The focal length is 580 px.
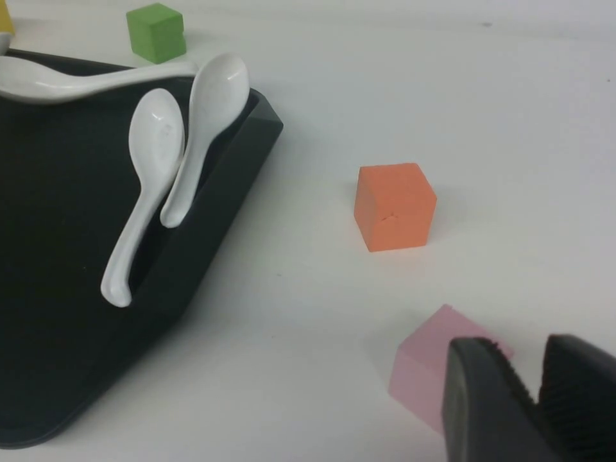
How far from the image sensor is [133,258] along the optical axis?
30.8cm

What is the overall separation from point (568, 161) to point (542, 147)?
2.1 centimetres

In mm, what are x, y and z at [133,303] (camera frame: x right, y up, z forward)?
(-82, -34, 268)

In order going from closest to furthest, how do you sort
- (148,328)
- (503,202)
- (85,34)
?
(148,328)
(503,202)
(85,34)

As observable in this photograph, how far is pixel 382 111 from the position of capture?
460mm

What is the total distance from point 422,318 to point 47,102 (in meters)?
0.32

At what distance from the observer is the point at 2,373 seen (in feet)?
0.88

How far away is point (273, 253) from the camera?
0.34 m

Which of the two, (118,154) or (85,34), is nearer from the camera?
(118,154)

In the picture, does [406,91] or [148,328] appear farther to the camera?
[406,91]

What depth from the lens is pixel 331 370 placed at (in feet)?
0.92

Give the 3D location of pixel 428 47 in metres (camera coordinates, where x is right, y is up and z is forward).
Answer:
(0.110, 0.169, 0.546)

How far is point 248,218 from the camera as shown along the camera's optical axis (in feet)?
1.18

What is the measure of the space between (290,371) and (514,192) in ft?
0.67

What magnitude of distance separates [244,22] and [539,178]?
0.32m

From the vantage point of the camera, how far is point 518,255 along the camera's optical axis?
0.34 metres

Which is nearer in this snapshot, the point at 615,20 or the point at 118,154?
the point at 118,154

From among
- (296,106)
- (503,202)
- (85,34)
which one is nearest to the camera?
(503,202)

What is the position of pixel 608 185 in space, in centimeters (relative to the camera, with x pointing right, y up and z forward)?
(20.0, 3.0, 40.0)

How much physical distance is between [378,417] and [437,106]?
283 mm

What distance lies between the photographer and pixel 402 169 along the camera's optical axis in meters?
0.34

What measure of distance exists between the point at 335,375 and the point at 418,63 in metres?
0.34

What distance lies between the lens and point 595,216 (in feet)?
1.23
